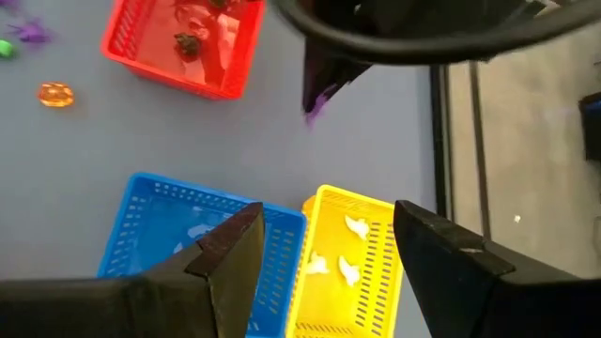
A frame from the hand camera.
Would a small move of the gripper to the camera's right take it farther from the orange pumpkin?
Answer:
Yes.
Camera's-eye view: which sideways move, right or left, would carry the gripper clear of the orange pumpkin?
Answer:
Right.
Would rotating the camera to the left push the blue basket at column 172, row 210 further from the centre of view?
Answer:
No.
